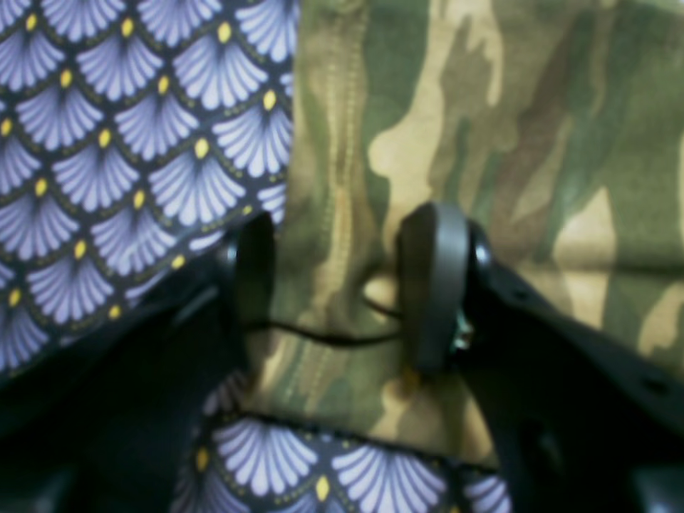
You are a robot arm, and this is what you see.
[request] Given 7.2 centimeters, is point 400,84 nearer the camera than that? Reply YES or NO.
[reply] NO
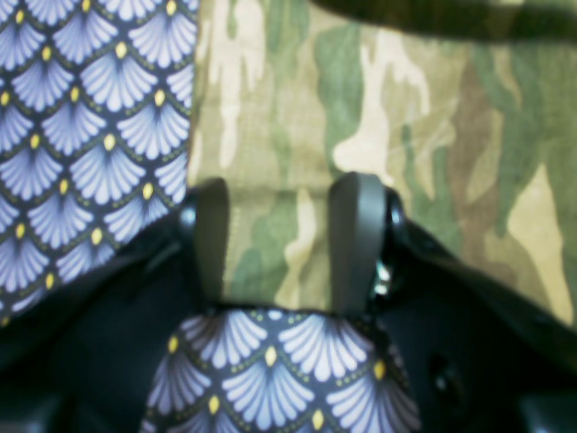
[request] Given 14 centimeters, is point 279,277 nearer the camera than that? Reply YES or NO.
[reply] YES
